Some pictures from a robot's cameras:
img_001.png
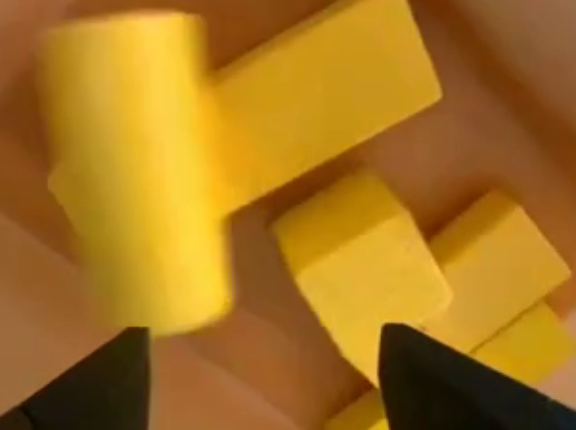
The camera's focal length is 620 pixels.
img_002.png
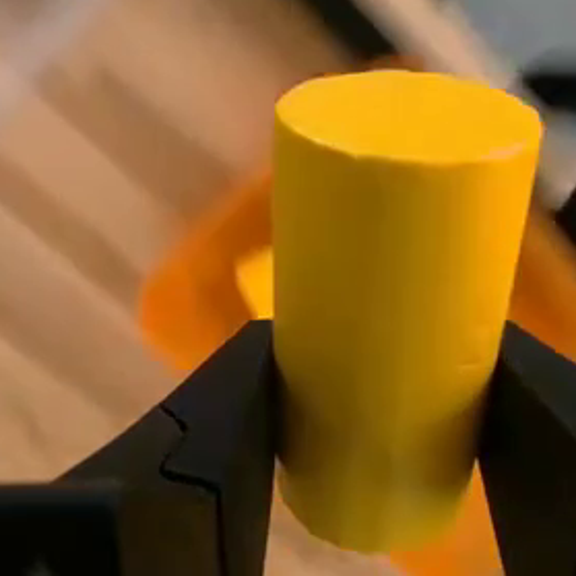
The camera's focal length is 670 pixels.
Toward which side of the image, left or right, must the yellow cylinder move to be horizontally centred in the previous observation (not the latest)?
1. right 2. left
1.
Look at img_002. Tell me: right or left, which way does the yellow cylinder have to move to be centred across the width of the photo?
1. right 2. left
2.
